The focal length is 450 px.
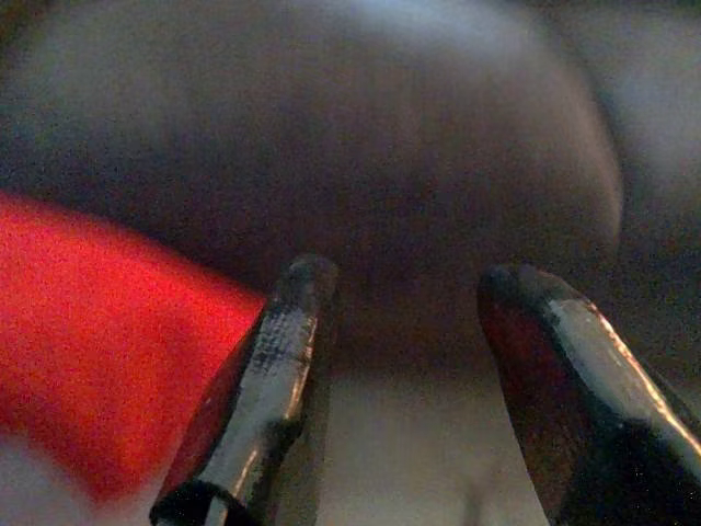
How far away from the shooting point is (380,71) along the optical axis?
335mm

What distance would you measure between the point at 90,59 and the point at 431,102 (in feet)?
0.811

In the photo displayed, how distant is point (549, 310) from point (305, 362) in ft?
0.131

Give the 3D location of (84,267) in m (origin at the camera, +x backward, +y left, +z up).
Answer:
(-0.182, 0.111, -0.003)

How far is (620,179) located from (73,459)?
41.3 centimetres

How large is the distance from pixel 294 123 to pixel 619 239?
0.956 feet

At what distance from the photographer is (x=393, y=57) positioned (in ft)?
1.126

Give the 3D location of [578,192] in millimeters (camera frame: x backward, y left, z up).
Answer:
(-357, -187, 56)

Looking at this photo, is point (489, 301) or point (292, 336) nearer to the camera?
point (292, 336)

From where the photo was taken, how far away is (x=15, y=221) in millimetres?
180

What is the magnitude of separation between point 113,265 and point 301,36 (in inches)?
9.41

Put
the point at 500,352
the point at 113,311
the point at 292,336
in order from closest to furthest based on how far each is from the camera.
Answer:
the point at 292,336 < the point at 500,352 < the point at 113,311

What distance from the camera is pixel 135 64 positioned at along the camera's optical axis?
0.308m

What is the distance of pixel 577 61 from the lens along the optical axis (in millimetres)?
415

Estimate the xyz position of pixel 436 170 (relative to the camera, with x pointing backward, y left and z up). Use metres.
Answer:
(-0.333, -0.065, 0.068)

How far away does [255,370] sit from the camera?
6.0 centimetres

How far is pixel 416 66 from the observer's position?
344 millimetres

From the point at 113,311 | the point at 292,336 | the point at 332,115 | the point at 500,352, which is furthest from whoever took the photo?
the point at 332,115

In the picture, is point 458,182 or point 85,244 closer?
point 85,244

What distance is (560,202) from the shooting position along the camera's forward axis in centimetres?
35.6

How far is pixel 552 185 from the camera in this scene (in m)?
0.352

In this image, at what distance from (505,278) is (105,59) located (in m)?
0.333
